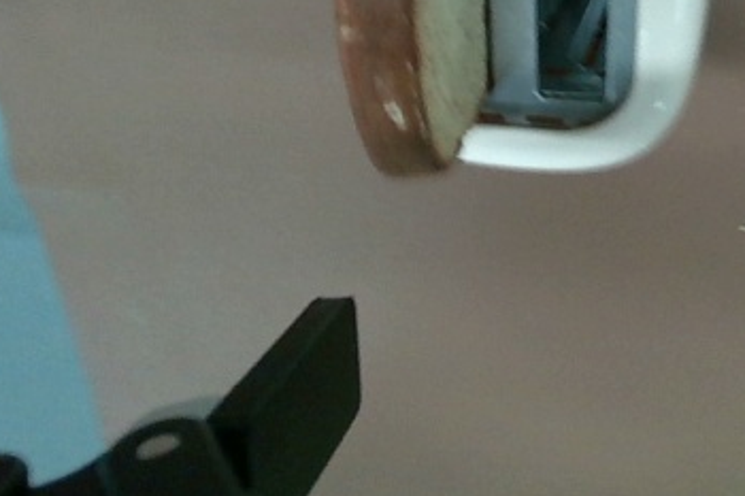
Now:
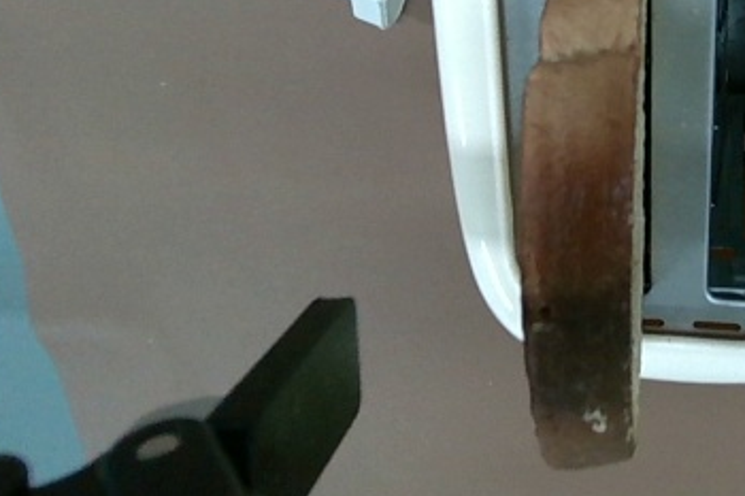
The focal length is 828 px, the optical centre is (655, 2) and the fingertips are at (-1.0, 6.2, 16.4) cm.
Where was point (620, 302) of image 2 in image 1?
[402, 14]
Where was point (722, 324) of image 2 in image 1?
[549, 118]
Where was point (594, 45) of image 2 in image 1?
out of view
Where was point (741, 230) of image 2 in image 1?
[574, 57]
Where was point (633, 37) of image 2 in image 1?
out of view
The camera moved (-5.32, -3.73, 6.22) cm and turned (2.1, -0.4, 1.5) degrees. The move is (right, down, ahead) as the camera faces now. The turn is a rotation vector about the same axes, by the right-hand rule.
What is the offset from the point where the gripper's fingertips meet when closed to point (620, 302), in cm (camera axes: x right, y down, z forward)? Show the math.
In image 1: (402, 14)
Lens distortion: small
Corrected for the turn = (402, 14) rotated by (-2.1, 0.4, -1.5) degrees = (409, 51)
Shift in y = 51 - 302 = -251 px
Pixels from centre = 51 - 2 = 49 px
Depth = (focal length * move down - pixels from centre * move ahead) / shift = (828 * (-3.73) - 49 * 6.22) / (-251) = (-3088.44 - 304.78) / (-251) = -3393.22 / (-251) = 13.5 cm
Right of the camera = (x - centre x) * depth / focal length = (620 - 655) * 13.5 / 828 = -0.6 cm
Down from the camera = (y - centre y) * depth / focal length = (302 - 2) * 13.5 / 828 = 4.9 cm
Offset = (right, down, depth) - fingertips = (-0.6, 4.9, 13.5) - (-1.0, 6.2, 16.4) = (0.4, -1.3, -2.9) cm
Between the fingers? maybe
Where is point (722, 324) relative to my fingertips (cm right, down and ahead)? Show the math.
In image 1: (549, 118)
Lens distortion: small
Corrected for the turn = (549, 118) rotated by (-2.1, 0.4, -1.5) degrees = (558, 152)
Shift in y = 152 - 324 = -172 px
Pixels from centre = 152 - 2 = 150 px
Depth = (focal length * move down - pixels from centre * move ahead) / shift = (828 * (-3.73) - 150 * 6.22) / (-172) = (-3088.44 - 933) / (-172) = -4021.44 / (-172) = 23.4 cm
Right of the camera = (x - centre x) * depth / focal length = (722 - 655) * 23.4 / 828 = 1.9 cm
Down from the camera = (y - centre y) * depth / focal length = (324 - 2) * 23.4 / 828 = 9.1 cm
Offset = (right, down, depth) - fingertips = (1.9, 9.1, 23.4) - (-1.0, 6.2, 16.4) = (2.9, 2.9, 7.0) cm
Between the fingers? no
